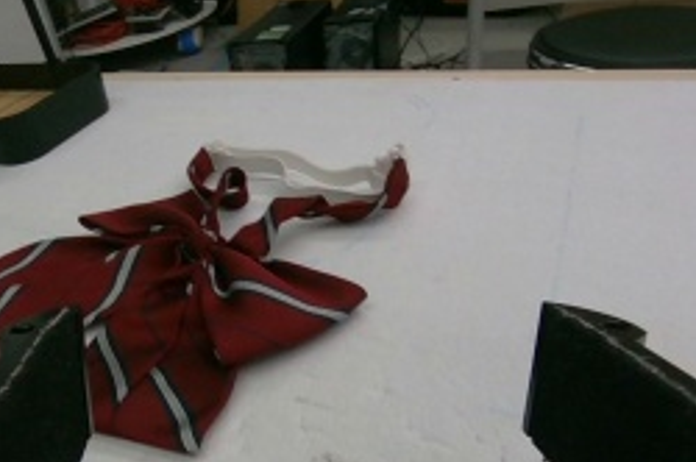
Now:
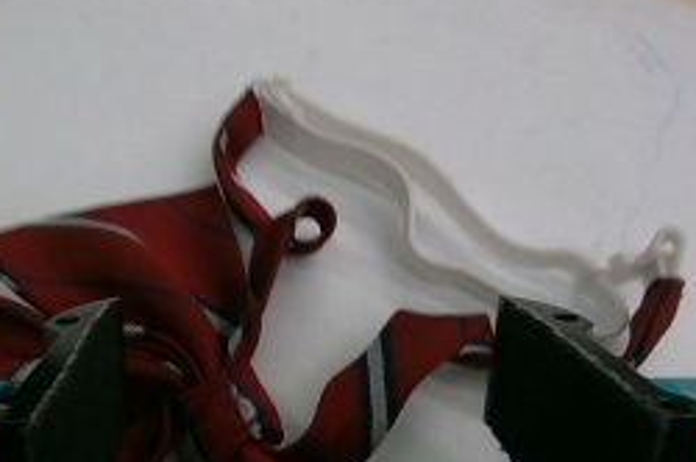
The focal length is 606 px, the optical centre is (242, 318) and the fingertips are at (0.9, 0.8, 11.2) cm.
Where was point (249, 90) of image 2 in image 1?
[202, 148]
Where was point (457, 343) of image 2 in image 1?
[301, 201]
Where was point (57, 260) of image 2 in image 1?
[119, 218]
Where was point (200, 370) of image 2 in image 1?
[186, 234]
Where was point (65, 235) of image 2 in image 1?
[122, 210]
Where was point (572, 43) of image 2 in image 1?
[377, 104]
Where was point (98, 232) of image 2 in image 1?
[138, 206]
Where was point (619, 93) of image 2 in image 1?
[403, 118]
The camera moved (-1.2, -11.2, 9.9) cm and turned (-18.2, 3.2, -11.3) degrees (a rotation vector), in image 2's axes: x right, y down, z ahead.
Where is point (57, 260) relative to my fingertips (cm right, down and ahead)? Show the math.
Same point in image 1: (119, 218)
Lens distortion: small
Corrected for the turn = (119, 218) rotated by (18.2, -3.2, 11.3) degrees = (112, -30)
Shift in y = -30 - 260 = -290 px
Pixels from centre = -30 - 318 = -348 px
Depth = (focal length * move down - pixels from centre * move ahead) / shift = (606 * (-11.2) - (-348) * 9.9) / (-290) = (-6787.2 - (-3445.2)) / (-290) = -3342 / (-290) = 11.5 cm
Right of the camera = (x - centre x) * depth / focal length = (57 - 242) * 11.5 / 606 = -3.5 cm
Down from the camera = (y - centre y) * depth / focal length = (260 - 318) * 11.5 / 606 = -1.1 cm
From the fingertips = (right, down, depth) - fingertips = (-3.5, -1.1, 11.5) - (0.9, 0.8, 11.2) = (-4.4, -1.9, 0.3) cm
Between the fingers? maybe
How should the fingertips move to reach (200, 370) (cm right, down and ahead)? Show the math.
Same point in image 1: (186, 234)
Lens distortion: small
Corrected for the turn = (186, 234) rotated by (18.2, -3.2, 11.3) degrees = (184, 7)
Shift in y = 7 - 370 = -363 px
Pixels from centre = 7 - 318 = -311 px
Depth = (focal length * move down - pixels from centre * move ahead) / shift = (606 * (-11.2) - (-311) * 9.9) / (-363) = (-6787.2 - (-3078.9)) / (-363) = -3708.3 / (-363) = 10.2 cm
Right of the camera = (x - centre x) * depth / focal length = (200 - 242) * 10.2 / 606 = -0.7 cm
Down from the camera = (y - centre y) * depth / focal length = (370 - 318) * 10.2 / 606 = 0.9 cm
From the fingertips = (right, down, depth) - fingertips = (-0.7, 0.9, 10.2) - (0.9, 0.8, 11.2) = (-1.6, 0.1, -1.0) cm
Between the fingers? yes
